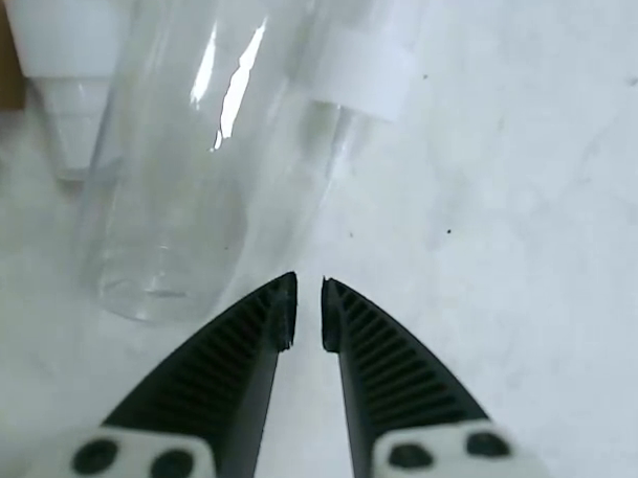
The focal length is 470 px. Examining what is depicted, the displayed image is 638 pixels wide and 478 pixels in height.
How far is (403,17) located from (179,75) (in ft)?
0.23

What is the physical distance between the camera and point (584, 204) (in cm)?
15.2

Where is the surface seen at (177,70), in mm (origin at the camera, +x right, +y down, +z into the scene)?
(-43, -51, 145)

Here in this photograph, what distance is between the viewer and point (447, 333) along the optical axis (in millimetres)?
163

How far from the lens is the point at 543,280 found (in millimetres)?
158

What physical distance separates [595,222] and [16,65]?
184 mm

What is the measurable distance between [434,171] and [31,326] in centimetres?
14.5

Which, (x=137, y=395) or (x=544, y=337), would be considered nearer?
(x=137, y=395)

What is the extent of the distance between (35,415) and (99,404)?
0.079ft

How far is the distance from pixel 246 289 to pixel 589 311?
4.63 inches

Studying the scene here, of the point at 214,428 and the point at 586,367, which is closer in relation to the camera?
the point at 214,428

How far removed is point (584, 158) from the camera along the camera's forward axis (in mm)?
148

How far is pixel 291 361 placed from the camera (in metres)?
0.17

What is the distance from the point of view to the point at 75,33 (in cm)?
12.6

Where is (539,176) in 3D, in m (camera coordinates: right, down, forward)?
(0.070, -0.020, 0.149)

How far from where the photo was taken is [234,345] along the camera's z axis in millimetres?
103

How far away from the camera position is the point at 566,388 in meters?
0.17

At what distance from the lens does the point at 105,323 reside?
16.5 centimetres

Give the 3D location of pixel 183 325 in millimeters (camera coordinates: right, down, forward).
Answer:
(-46, 30, 164)

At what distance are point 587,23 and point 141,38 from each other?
13.2 cm

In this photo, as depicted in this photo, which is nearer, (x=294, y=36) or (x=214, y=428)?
(x=214, y=428)
